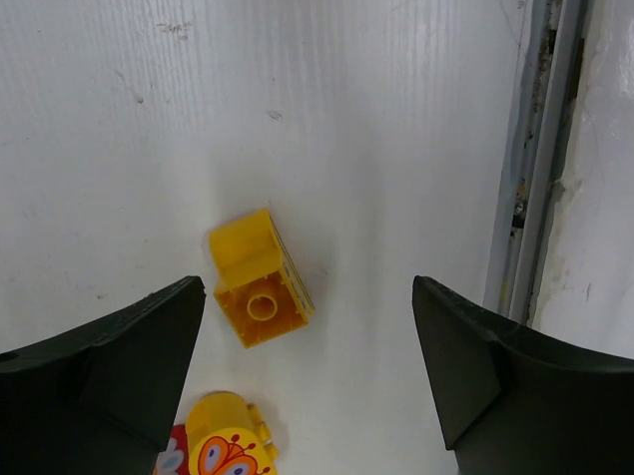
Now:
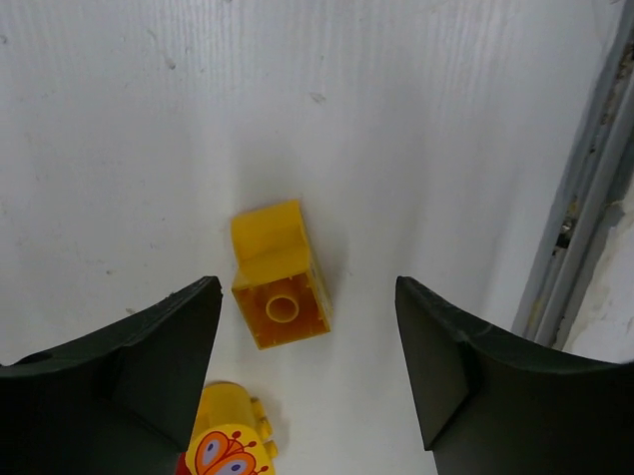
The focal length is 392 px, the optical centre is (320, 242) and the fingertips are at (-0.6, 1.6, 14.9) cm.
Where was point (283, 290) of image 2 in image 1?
[261, 290]
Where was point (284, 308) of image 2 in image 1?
[263, 306]
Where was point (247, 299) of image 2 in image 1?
[228, 302]
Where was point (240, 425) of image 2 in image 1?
[237, 428]
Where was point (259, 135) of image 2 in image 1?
[225, 153]
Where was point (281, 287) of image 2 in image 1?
[258, 287]
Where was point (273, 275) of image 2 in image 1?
[250, 277]
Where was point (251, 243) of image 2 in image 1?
[228, 252]
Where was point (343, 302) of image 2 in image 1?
[321, 297]
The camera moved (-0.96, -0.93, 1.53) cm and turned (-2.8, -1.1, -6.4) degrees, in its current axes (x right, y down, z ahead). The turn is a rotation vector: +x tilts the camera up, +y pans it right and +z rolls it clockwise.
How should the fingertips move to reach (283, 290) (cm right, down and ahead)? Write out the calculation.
Same point in image 1: (261, 290)
Lens distortion: small
Corrected for the turn = (261, 290) rotated by (2.8, 1.1, 6.4) degrees = (265, 264)
Disparity in y = 264 - 290 = -26 px
Pixels from centre = 264 - 242 = 22 px
Depth = (focal length * move down - pixels from centre * move ahead) / disparity = (392 * (-0.93) - 22 * 1.53) / (-26) = (-364.56 - 33.66) / (-26) = -398.22 / (-26) = 15.3 cm
Right of the camera = (x - centre x) * depth / focal length = (283 - 320) * 15.3 / 392 = -1.4 cm
Down from the camera = (y - centre y) * depth / focal length = (290 - 242) * 15.3 / 392 = 1.9 cm
From the fingertips = (right, down, depth) - fingertips = (-1.4, 1.9, 15.3) - (-0.6, 1.6, 14.9) = (-0.8, 0.3, 0.4) cm
Is that point where the fingertips would close? yes
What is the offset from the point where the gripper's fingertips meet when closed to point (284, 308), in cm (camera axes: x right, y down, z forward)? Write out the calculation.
Same point in image 1: (263, 306)
Lens distortion: small
Corrected for the turn = (263, 306) rotated by (2.8, 1.1, 6.4) degrees = (265, 280)
Disparity in y = 280 - 308 = -28 px
Pixels from centre = 280 - 242 = 38 px
Depth = (focal length * move down - pixels from centre * move ahead) / disparity = (392 * (-0.93) - 38 * 1.53) / (-28) = (-364.56 - 58.14) / (-28) = -422.7 / (-28) = 15.1 cm
Right of the camera = (x - centre x) * depth / focal length = (284 - 320) * 15.1 / 392 = -1.4 cm
Down from the camera = (y - centre y) * depth / focal length = (308 - 242) * 15.1 / 392 = 2.5 cm
From the fingertips = (right, down, depth) - fingertips = (-1.4, 2.5, 15.1) - (-0.6, 1.6, 14.9) = (-0.8, 0.9, 0.2) cm
Is that point where the fingertips would close? yes
